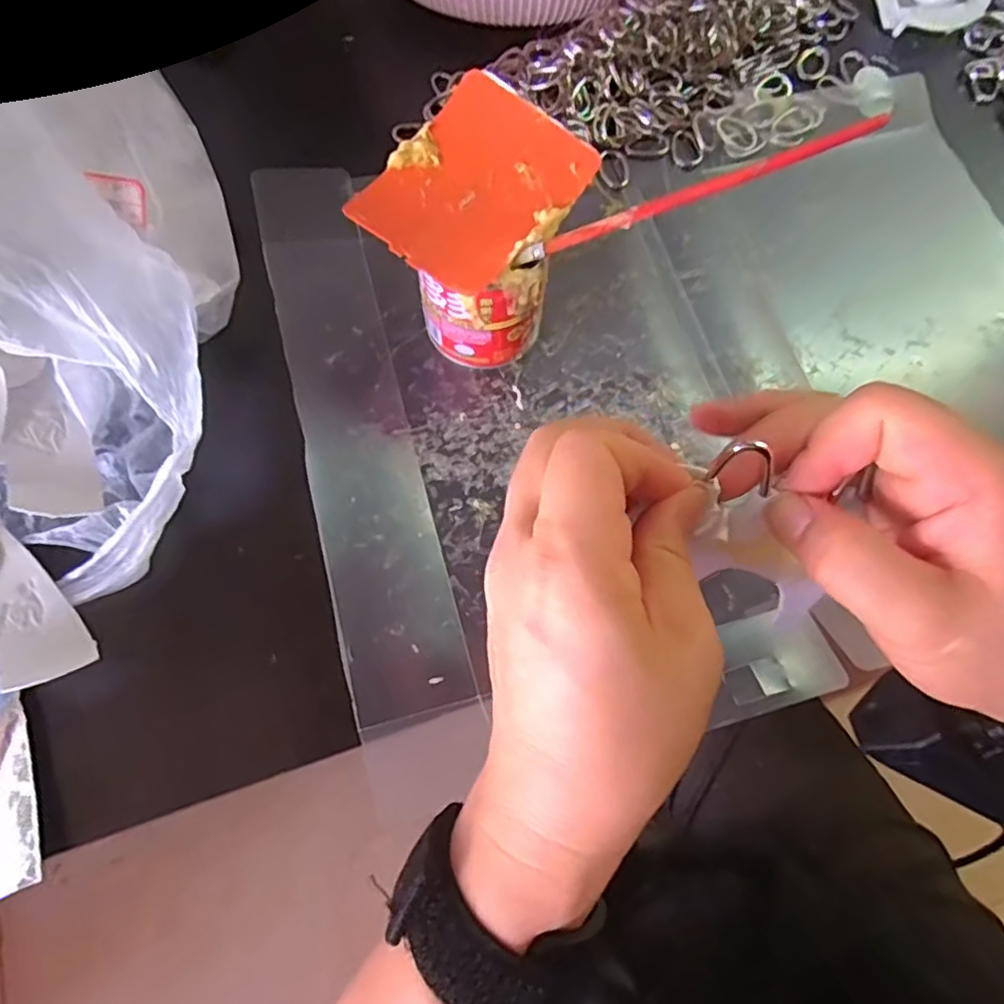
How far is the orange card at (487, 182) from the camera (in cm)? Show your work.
Edges: (540, 108), (413, 268)
True size across the line of sight ≈ 9.5 cm
Size in the image = √((540 − 413)² + (268 − 108)²) = 204 px
Focal length ≈ 630 px
Depth = focal length × true size ÷ size in the image = 630 × 9.5 ÷ 204 = 29.3 cm
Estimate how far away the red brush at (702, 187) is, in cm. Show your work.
Edges: (510, 263), (891, 118)
True size across the line of sight ≈ 17.8 cm
Size in the image = √((891 − 510)² + (263 − 118)²) = 408 px
Depth = focal length × true size ÷ size in the image = 630 × 17.8 ÷ 408 = 27.5 cm
